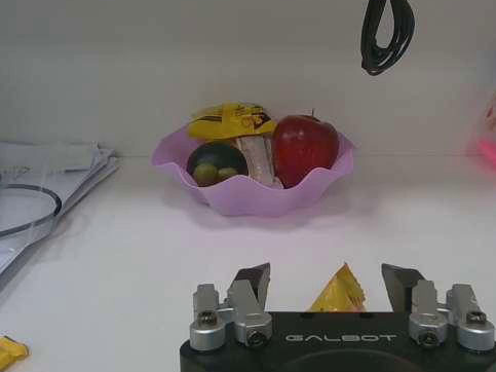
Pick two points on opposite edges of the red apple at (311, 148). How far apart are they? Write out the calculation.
True size ≈ 7.3 cm
Edges: (273, 153), (339, 146)
Size in the image = sqrt((339 - 273)^2 + (153 - 146)^2) = 66 px
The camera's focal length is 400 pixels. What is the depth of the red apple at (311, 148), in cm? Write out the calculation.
Distance from the camera = focal length * true size / size in the image = 400 * 7.3 / 66 = 44.2 cm
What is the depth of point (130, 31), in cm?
47.4
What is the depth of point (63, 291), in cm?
29.5
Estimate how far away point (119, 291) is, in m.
0.299
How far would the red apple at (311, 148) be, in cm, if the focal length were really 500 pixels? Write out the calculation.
Distance from the camera = focal length * true size / size in the image = 500 * 7.3 / 66 = 55.3 cm
